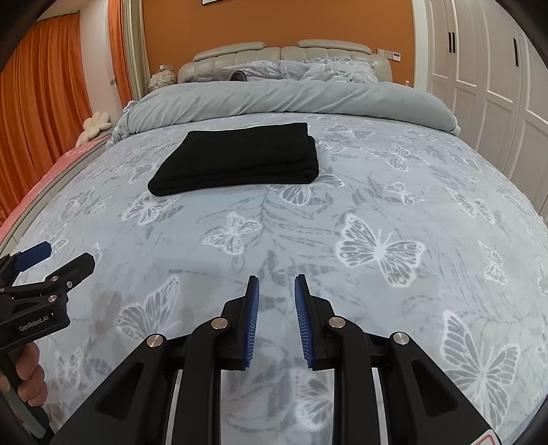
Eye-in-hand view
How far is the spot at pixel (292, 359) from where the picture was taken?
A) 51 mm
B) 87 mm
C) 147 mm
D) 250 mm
C)
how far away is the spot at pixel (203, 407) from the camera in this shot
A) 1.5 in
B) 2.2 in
A)
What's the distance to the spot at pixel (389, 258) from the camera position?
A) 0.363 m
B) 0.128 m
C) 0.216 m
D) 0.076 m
C)
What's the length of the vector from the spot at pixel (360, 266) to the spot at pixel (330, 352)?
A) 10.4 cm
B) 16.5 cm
B)
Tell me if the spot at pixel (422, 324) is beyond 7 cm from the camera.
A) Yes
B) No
A)
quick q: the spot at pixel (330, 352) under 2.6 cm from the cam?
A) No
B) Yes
A)
